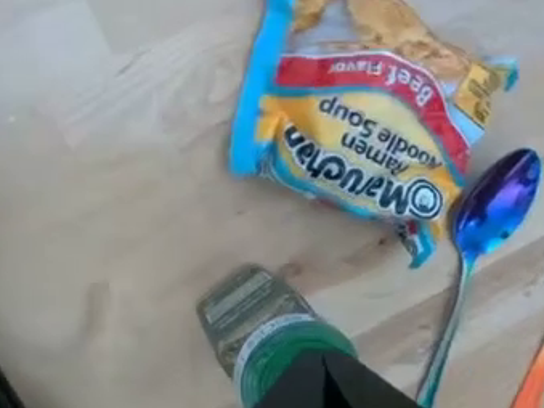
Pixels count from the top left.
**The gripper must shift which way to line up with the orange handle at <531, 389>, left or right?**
right

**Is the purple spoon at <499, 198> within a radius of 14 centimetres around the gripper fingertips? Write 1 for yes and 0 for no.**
0

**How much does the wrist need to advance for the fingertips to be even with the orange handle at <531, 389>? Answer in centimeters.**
19.3 centimetres

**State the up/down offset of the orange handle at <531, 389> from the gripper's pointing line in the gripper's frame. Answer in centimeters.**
12.8 centimetres down

